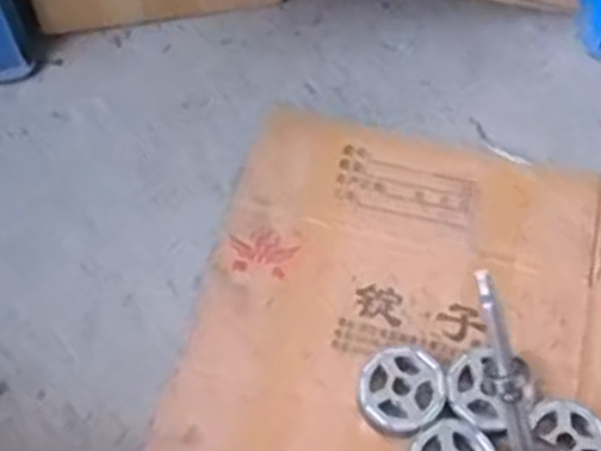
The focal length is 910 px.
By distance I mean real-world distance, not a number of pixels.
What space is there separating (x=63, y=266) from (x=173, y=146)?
6.97 inches

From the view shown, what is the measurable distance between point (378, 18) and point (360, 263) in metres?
0.33

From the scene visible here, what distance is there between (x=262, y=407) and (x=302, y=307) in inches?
4.11

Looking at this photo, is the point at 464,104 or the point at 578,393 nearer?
the point at 578,393

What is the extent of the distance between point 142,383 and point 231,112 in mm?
331

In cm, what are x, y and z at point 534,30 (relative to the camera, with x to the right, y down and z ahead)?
(27.9, -23.2, 106.5)

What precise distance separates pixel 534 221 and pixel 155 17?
49.8 cm

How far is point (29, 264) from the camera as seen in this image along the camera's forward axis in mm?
923

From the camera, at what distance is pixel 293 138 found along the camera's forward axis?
969 mm

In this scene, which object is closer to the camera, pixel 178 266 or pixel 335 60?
pixel 178 266

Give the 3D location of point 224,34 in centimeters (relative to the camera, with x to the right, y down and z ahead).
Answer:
(-8.9, -22.6, 107.2)

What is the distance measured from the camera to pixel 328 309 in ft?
2.88

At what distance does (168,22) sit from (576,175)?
0.50 metres

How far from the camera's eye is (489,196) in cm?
93.4

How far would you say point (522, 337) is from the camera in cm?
86.3

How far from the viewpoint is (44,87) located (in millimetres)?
1036

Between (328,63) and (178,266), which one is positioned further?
(328,63)

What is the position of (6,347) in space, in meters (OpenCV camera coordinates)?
(-0.279, 0.116, 0.878)

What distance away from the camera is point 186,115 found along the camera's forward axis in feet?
3.33

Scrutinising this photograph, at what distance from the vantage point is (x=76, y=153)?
0.98m

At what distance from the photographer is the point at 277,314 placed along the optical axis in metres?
0.88

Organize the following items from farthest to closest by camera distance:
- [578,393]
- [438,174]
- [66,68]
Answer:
1. [66,68]
2. [438,174]
3. [578,393]

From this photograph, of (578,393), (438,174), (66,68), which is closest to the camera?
(578,393)
